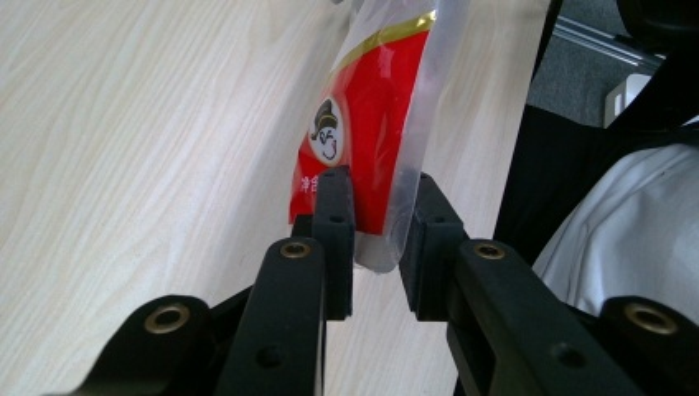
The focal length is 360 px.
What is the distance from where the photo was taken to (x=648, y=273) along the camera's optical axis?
288 millimetres

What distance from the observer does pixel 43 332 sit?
24.5 cm

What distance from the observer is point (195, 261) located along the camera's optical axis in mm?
268

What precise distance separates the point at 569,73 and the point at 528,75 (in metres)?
1.002

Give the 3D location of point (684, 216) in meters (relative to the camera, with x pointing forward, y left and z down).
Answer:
(0.280, -0.264, 0.015)

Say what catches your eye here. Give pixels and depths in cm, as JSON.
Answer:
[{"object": "packet", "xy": [371, 124], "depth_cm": 10.4}]

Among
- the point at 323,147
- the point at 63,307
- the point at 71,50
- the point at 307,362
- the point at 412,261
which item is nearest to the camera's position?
the point at 307,362

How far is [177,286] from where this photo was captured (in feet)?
0.857

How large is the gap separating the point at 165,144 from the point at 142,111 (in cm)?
3.8

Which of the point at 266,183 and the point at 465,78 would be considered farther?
the point at 465,78

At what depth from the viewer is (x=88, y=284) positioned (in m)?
0.256

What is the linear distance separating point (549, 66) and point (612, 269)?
3.451ft

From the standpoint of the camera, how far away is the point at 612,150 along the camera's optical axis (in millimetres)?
402

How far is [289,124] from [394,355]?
0.665 ft

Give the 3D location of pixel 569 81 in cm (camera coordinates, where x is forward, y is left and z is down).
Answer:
(113.5, -70.4, -37.2)

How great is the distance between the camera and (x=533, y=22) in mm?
368

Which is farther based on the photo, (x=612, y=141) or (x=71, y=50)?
(x=612, y=141)

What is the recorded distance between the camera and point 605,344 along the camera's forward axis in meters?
0.061
